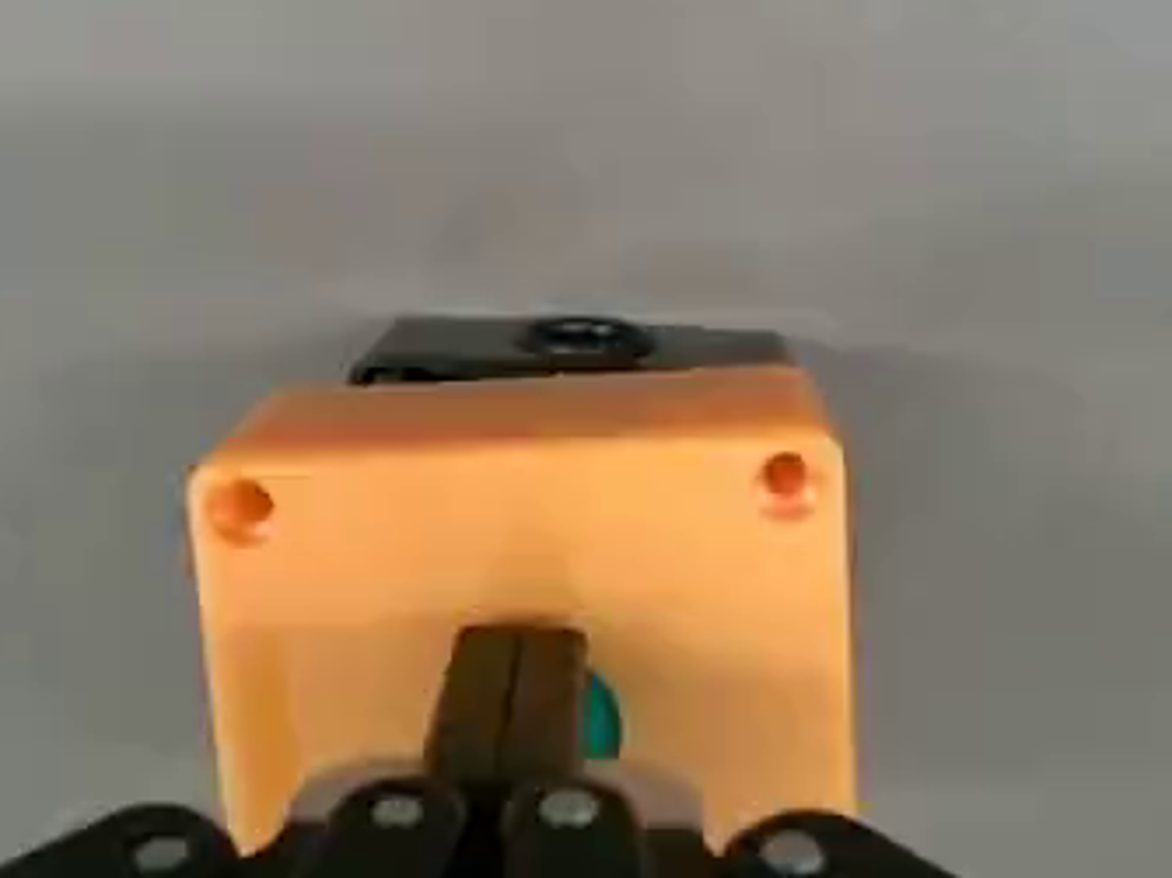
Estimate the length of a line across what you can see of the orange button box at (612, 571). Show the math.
Real size ≈ 7.8 cm
Opposite edges: (196, 587), (850, 563)
Size in pixels = √((850 - 196)² + (587 - 563)²) = 654 px
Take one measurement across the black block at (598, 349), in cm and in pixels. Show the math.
Real size ≈ 7.0 cm
Opposite edges: (369, 349), (785, 349)
Size in pixels = 785 - 369 = 416 px
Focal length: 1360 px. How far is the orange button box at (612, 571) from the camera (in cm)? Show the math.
Depth = focal length · real size / size in pixels = 1360 · 7.8 / 654 = 16.2 cm
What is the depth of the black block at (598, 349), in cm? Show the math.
Depth = focal length · real size / size in pixels = 1360 · 7.0 / 416 = 22.9 cm
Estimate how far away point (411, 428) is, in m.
0.170
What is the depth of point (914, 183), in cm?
22.9
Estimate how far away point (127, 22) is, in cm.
22.9
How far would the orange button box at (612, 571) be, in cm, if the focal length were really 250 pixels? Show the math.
Depth = focal length · real size / size in pixels = 250 · 7.8 / 654 = 3.0 cm
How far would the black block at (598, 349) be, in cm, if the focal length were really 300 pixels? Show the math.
Depth = focal length · real size / size in pixels = 300 · 7.0 / 416 = 5.0 cm
